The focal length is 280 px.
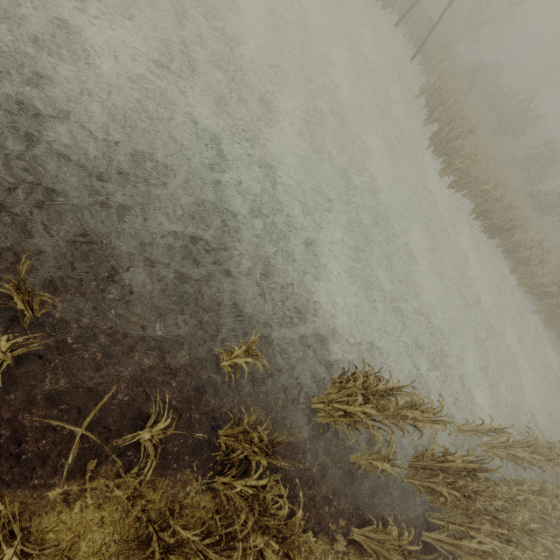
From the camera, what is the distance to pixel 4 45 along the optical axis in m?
5.15

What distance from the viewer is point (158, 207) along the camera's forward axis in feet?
18.5

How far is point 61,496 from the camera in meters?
3.41

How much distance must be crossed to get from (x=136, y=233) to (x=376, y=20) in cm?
2720

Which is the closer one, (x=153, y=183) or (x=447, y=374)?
(x=153, y=183)

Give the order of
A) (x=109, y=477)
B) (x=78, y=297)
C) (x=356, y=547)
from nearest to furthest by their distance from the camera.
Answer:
(x=109, y=477) → (x=78, y=297) → (x=356, y=547)

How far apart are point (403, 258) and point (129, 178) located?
9.22m

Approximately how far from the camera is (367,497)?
19.0 ft

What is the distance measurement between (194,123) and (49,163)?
3.49 m

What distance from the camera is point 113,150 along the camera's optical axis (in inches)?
218

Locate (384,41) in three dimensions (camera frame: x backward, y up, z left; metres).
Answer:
(-20.59, 17.54, -7.69)

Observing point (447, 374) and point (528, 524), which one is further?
point (447, 374)

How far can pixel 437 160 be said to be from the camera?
55.6ft

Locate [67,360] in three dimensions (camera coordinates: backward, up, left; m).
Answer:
(-3.93, -1.14, 2.98)

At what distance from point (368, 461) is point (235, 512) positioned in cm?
275

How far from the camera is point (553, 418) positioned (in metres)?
12.5

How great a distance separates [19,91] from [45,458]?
237 inches

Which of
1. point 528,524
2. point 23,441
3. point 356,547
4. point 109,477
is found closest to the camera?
point 23,441

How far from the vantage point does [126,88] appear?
6301 mm

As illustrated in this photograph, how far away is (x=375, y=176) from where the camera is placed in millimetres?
11805

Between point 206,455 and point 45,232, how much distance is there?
433 cm

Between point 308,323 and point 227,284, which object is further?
point 308,323
